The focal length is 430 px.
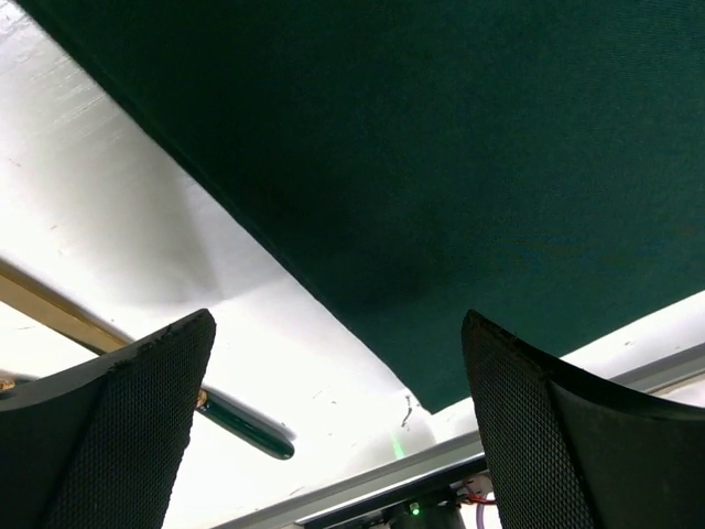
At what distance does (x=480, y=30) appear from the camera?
4.18 inches

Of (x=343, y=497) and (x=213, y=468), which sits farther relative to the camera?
(x=343, y=497)

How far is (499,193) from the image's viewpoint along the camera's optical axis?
0.475ft

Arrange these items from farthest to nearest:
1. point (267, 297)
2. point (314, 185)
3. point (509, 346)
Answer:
point (267, 297) → point (314, 185) → point (509, 346)

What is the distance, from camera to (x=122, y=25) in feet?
0.304

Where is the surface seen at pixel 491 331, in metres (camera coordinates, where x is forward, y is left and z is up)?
(0.121, -0.039, -0.017)

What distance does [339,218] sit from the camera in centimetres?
14.0

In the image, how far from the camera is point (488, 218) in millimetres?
152

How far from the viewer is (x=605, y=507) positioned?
0.219 feet

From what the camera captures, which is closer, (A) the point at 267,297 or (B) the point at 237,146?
(B) the point at 237,146

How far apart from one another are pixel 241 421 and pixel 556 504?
0.552 ft

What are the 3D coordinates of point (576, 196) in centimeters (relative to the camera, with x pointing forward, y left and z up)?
(15.3, -8.0, 2.6)

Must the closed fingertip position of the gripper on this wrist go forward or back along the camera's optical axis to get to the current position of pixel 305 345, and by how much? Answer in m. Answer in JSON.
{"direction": "forward", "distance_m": 0.041}

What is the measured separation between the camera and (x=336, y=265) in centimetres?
15.5

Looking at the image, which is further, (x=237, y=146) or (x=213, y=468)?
(x=213, y=468)

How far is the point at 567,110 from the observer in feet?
0.418

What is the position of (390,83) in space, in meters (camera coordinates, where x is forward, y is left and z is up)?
(0.112, -0.010, 0.048)

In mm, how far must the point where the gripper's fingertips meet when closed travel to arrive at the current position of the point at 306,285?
19

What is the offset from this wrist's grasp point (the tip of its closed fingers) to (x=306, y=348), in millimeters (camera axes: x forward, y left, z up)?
(43, 14, -19)

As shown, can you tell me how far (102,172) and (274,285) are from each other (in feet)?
0.220

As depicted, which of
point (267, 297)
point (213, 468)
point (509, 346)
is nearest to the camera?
point (509, 346)

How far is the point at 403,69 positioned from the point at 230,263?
0.083 meters

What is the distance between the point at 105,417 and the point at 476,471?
1.109 feet

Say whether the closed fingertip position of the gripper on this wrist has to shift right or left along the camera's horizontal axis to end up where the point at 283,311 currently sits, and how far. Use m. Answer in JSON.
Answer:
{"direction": "left", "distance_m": 0.021}

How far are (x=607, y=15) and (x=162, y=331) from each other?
0.145 m

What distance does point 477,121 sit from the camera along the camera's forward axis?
125 millimetres

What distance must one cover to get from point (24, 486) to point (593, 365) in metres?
0.288
